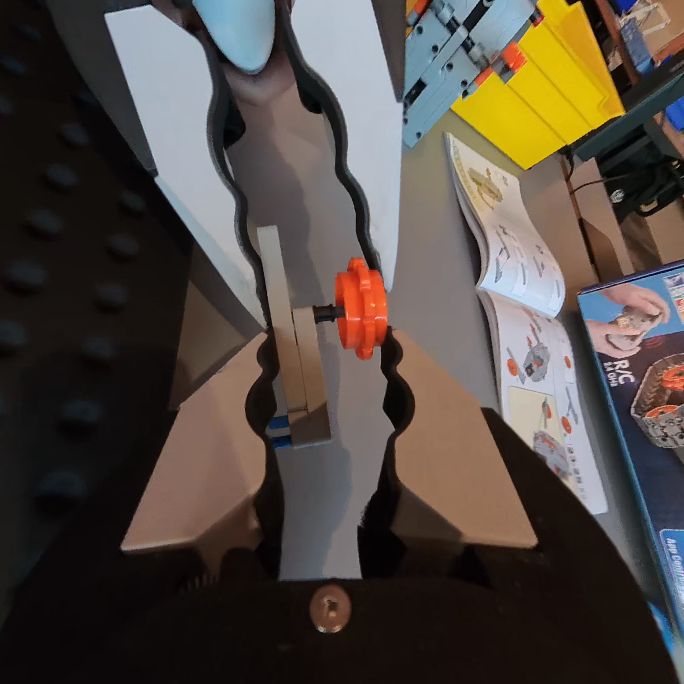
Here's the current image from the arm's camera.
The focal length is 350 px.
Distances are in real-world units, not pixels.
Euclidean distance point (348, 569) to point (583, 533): 5 inches
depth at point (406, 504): 3 inches
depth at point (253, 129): 9 inches
